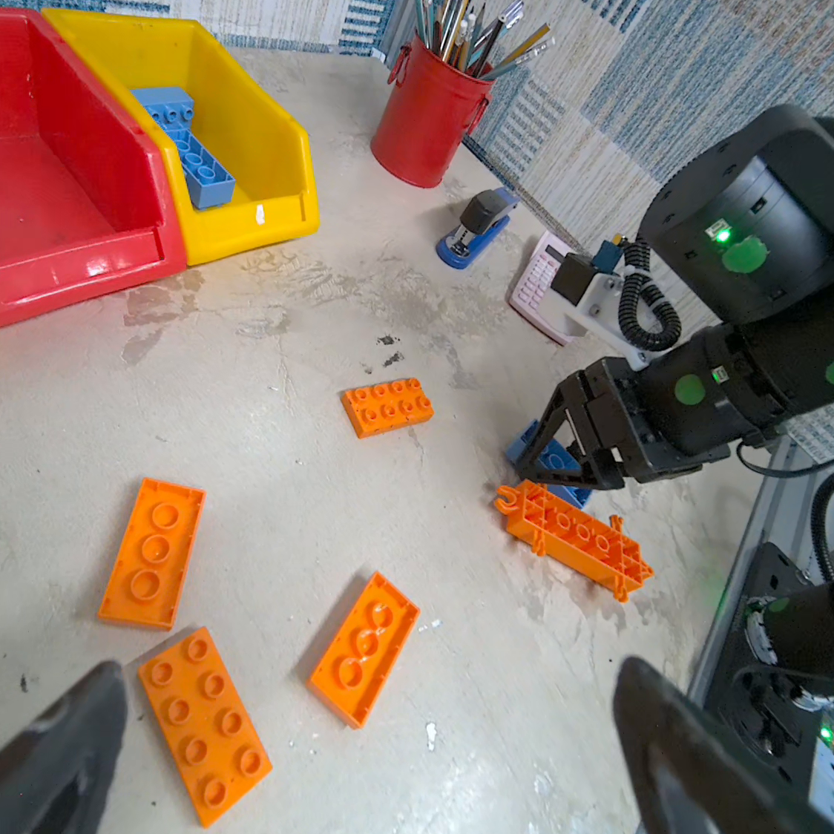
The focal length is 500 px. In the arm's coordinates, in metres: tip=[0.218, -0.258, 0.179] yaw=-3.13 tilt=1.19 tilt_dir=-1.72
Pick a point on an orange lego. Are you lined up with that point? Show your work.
Orange lego: pixel (221, 757)
Going straight down, the gripper lands at: (220, 767)
Gap right in the image: about -0.001 m
Gap up in the image: about 0.003 m
Image right, in the arm's axes = (cos(yaw), sin(yaw)) = (cos(-3.13), sin(-3.13)) = (-1.000, -0.012)
Image up, in the arm's axes = (-sin(yaw), cos(yaw)) = (0.012, -1.000)
Move = gap right * image right + gap up * image up = -0.001 * (-1.000, -0.012) + 0.003 * (0.012, -1.000) = (0.001, -0.003) m
New position = tip + move = (0.218, -0.258) + (0.001, -0.003) = (0.219, -0.261) m
Distance to move = sqrt(0.001^2 + (-0.003)^2) = 0.003 m
Lined up (within 0.02 m)? 0.003 < 0.02, so yes
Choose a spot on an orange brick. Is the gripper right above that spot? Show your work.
Orange brick: pixel (152, 563)
Going straight down, the gripper lands at: (220, 767)
Gap right in the image: about -0.046 m
Gap up in the image: about 0.074 m
Image right, in the arm's axes = (cos(yaw), sin(yaw)) = (cos(-3.13), sin(-3.13)) = (-1.000, -0.012)
Image up, in the arm's axes = (-sin(yaw), cos(yaw)) = (0.012, -1.000)
Move = gap right * image right + gap up * image up = -0.046 * (-1.000, -0.012) + 0.074 * (0.012, -1.000) = (0.047, -0.073) m
New position = tip + move = (0.218, -0.258) + (0.047, -0.073) = (0.265, -0.331) m
Distance to move = sqrt(0.047^2 + (-0.073)^2) = 0.087 m
Lined up (within 0.02 m)? 0.087 >= 0.02, so no
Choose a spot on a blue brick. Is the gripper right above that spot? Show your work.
Blue brick: pixel (557, 461)
Going straight down, the gripper lands at: (220, 767)
Gap right in the image: about 0.208 m
Gap up in the image: about 0.177 m
Image right, in the arm's axes = (cos(yaw), sin(yaw)) = (cos(-3.13), sin(-3.13)) = (-1.000, -0.012)
Image up, in the arm's axes = (-sin(yaw), cos(yaw)) = (0.012, -1.000)
Move = gap right * image right + gap up * image up = 0.208 * (-1.000, -0.012) + 0.177 * (0.012, -1.000) = (-0.206, -0.179) m
New position = tip + move = (0.218, -0.258) + (-0.206, -0.179) = (0.012, -0.437) m
Distance to move = sqrt((-0.206)^2 + (-0.179)^2) = 0.273 m
Lined up (within 0.02 m)? 0.273 >= 0.02, so no
